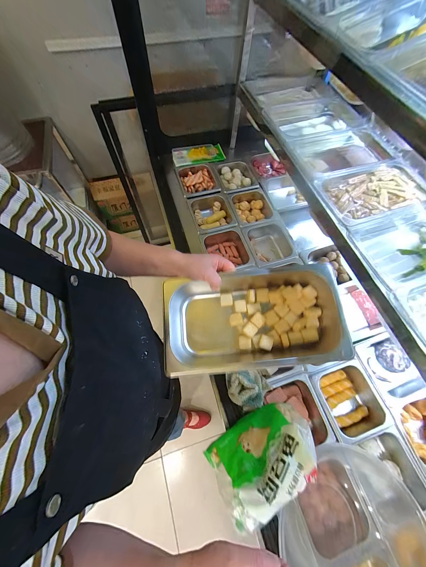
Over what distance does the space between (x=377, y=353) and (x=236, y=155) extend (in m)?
1.037

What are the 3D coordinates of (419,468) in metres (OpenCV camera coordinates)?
(0.513, 0.461, 0.516)

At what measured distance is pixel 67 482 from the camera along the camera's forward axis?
7.14 inches

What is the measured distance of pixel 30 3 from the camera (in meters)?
0.742

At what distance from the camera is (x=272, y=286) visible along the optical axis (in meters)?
0.436

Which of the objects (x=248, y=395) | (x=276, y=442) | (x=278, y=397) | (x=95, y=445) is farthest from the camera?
(x=278, y=397)

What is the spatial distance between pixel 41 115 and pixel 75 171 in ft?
1.002

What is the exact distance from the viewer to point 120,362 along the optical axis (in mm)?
266

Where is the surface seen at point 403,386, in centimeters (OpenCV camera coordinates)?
(59.3, 32.0, 64.6)

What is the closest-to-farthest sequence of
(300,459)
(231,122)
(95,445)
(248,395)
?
(95,445) → (300,459) → (248,395) → (231,122)

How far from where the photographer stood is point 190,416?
119.2cm

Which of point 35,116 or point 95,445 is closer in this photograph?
point 95,445

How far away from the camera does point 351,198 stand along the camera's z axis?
1.881ft

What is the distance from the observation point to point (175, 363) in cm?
35.3

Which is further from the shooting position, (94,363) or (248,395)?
(248,395)

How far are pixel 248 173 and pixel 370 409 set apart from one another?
0.985 meters

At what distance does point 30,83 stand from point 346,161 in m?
1.421

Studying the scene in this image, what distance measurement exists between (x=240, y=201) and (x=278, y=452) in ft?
2.761

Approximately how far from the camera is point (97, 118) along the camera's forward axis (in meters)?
0.958

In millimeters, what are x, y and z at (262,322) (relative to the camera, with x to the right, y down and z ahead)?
(96, 75, 401)

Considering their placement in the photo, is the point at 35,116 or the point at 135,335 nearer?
the point at 135,335

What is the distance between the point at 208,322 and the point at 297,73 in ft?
3.563

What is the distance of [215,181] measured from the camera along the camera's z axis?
2.962 ft
